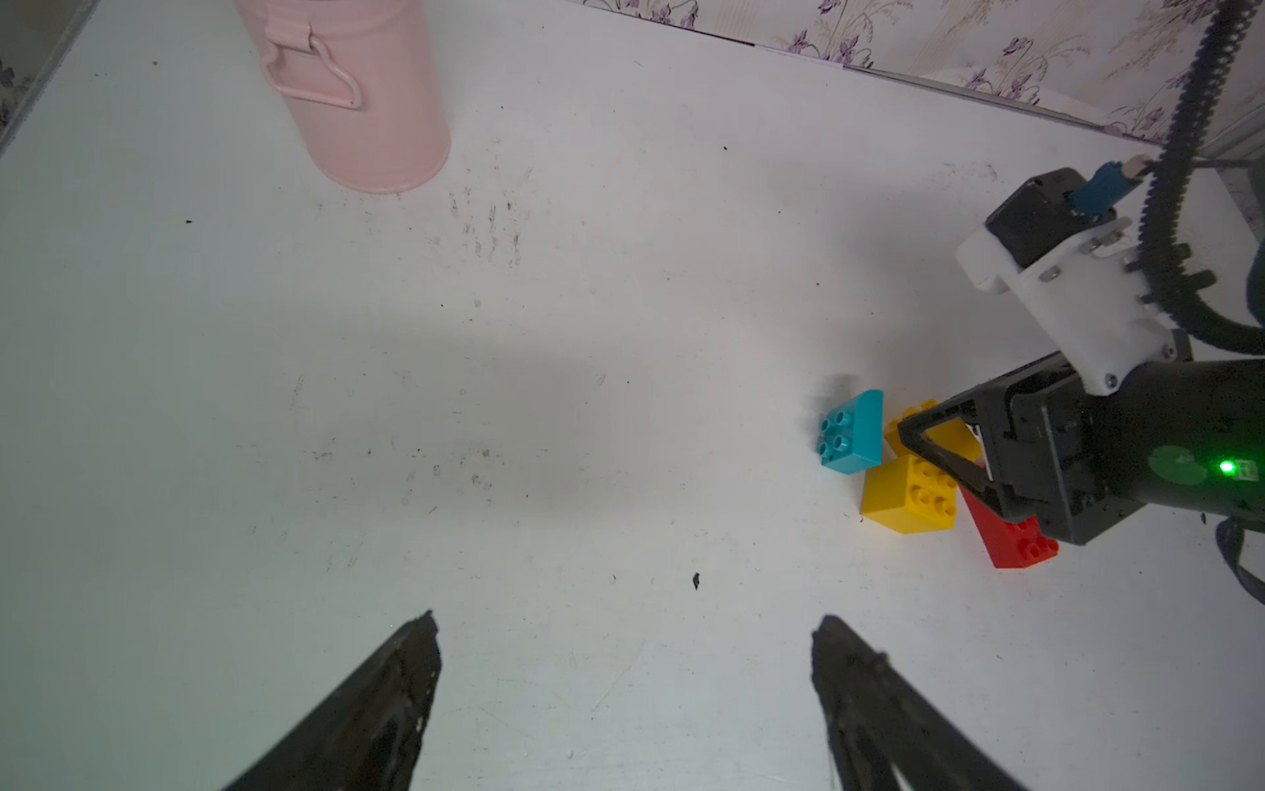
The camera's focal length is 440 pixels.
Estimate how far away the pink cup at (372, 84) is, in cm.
24.3
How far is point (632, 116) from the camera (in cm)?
37.5
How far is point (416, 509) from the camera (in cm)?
24.1
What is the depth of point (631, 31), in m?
0.41
